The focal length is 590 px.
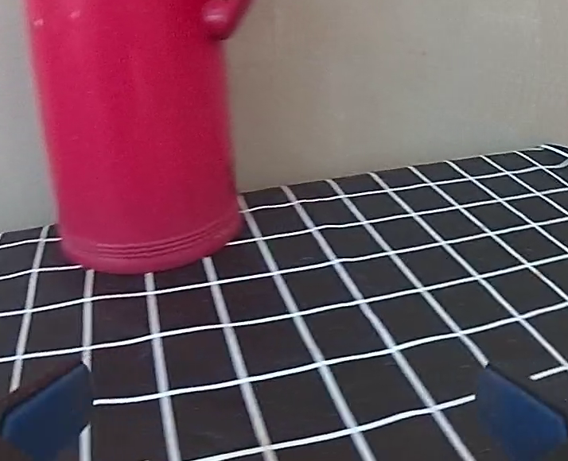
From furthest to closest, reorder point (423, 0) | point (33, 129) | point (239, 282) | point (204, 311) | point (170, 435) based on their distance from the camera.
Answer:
point (423, 0)
point (33, 129)
point (239, 282)
point (204, 311)
point (170, 435)

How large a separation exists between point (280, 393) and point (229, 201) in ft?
0.55

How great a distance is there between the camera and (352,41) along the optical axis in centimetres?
47.6

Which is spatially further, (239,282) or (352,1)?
(352,1)

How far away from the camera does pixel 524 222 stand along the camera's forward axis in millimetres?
411

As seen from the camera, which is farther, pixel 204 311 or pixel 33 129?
pixel 33 129

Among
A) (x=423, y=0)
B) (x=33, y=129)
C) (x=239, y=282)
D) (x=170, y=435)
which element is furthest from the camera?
(x=423, y=0)

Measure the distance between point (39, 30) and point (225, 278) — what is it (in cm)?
19.4

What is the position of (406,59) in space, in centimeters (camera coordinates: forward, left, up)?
(49.4, -10.7, 14.9)

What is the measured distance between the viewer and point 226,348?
30.0cm

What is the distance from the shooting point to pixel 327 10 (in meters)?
0.46

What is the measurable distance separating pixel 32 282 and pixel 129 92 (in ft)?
0.46

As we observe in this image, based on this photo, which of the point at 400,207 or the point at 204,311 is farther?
the point at 400,207

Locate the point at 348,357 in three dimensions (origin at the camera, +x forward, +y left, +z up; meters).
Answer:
(0.289, -0.032, -0.063)

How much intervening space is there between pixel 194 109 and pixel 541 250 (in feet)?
0.80

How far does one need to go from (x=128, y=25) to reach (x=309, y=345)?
0.20 metres

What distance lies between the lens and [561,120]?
0.56 metres

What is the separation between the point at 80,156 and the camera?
1.157 ft

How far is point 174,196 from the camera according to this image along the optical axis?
36.5 centimetres

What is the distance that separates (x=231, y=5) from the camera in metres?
0.33

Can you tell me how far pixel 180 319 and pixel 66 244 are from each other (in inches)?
4.79

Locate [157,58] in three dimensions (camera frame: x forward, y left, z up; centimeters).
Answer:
(33.1, 7.4, 10.0)

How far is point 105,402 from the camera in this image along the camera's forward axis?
0.865ft
